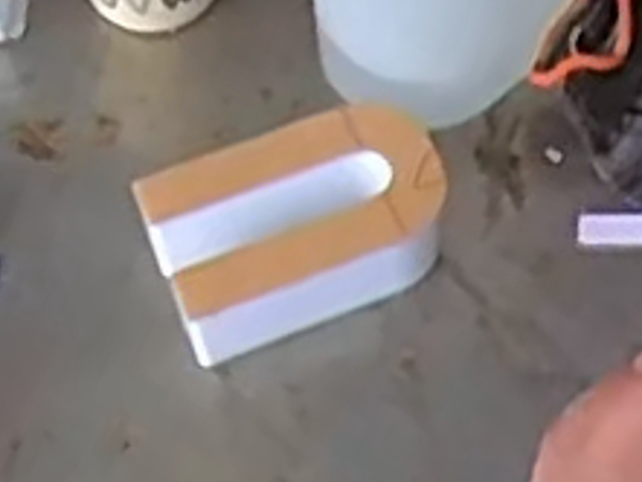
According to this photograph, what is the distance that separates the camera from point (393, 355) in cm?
62.9

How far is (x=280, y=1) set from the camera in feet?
2.318

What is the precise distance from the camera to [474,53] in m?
0.653

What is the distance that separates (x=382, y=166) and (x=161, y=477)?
5.68 inches

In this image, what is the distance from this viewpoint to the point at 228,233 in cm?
62.1

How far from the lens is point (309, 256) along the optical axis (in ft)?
2.022

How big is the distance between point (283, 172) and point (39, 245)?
109 mm

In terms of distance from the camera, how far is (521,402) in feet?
2.008

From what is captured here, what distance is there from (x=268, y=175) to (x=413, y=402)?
0.340ft

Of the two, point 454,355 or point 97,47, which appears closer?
point 454,355

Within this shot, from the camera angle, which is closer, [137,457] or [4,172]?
[137,457]

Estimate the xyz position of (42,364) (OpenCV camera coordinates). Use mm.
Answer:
(-109, 48, 637)

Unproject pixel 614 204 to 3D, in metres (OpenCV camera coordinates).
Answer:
(0.117, -0.014, 0.651)

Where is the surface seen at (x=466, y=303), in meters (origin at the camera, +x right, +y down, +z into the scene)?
(0.057, 0.025, 0.638)

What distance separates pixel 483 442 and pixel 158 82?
0.701 feet

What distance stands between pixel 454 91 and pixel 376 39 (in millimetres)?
39

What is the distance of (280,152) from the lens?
63.2cm

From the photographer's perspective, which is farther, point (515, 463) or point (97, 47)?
point (97, 47)

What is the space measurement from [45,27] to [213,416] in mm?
204

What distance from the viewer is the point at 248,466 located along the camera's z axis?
0.607 m

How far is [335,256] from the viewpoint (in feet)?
2.017
